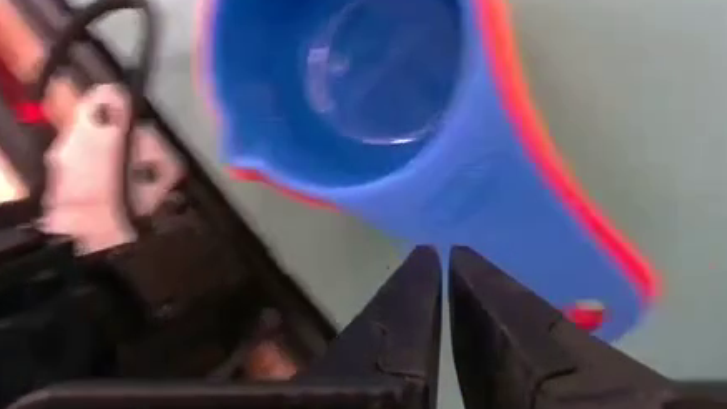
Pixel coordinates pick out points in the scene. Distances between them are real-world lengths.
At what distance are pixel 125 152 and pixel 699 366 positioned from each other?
0.626 ft

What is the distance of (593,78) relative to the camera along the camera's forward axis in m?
0.16

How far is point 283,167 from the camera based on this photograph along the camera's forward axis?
14.8 centimetres

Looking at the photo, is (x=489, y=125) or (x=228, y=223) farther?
(x=228, y=223)

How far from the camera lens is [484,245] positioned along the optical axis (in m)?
0.13

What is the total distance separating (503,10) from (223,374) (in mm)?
160

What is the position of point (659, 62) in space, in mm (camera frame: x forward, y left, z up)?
(149, -86, 41)

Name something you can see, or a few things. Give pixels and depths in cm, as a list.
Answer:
- blue measuring cup [355, 54]: 17.5 cm

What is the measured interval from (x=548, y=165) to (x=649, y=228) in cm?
5.7

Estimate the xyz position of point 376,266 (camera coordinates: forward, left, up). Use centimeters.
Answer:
(19.0, -0.5, -2.2)

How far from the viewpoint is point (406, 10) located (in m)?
0.17

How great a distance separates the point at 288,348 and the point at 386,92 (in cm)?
9.6

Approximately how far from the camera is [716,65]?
144mm

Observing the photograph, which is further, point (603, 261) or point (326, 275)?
point (326, 275)

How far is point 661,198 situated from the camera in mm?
155

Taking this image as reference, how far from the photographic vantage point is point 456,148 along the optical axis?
122 millimetres

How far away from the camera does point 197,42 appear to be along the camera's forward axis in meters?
0.21
